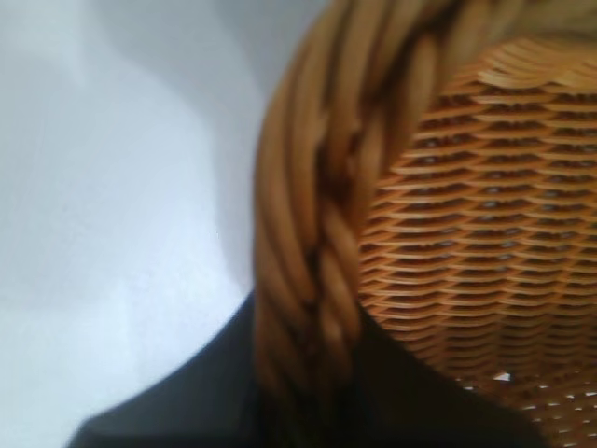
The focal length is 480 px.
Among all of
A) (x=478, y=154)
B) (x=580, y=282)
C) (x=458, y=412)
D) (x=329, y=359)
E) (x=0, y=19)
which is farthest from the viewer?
(x=580, y=282)

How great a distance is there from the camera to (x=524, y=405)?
0.598 feet

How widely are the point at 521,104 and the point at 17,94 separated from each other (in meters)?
0.145

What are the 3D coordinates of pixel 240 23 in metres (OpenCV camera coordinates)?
(-0.018, -0.054, 0.139)

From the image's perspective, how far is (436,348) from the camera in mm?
181

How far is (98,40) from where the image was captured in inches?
5.26

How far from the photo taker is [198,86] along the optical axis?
14.4cm

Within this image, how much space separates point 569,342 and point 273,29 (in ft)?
0.530

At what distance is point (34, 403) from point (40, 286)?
55 millimetres

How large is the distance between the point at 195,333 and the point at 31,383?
62 mm

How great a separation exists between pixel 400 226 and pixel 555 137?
56 mm

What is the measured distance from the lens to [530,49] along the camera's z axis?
0.434ft

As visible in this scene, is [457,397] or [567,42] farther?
[567,42]

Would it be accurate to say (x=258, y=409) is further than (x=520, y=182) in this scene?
No

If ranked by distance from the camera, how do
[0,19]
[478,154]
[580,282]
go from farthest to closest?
[580,282], [478,154], [0,19]

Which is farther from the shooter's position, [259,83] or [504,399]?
[504,399]

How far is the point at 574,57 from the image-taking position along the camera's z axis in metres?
0.138

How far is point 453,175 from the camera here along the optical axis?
0.491 ft

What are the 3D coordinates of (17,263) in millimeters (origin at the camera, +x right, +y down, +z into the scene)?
(-93, 17, 157)

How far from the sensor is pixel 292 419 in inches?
3.28

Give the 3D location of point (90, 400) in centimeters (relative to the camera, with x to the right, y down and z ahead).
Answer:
(-8.3, 7.4, 18.9)

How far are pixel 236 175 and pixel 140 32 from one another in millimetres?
50

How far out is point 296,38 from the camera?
144mm
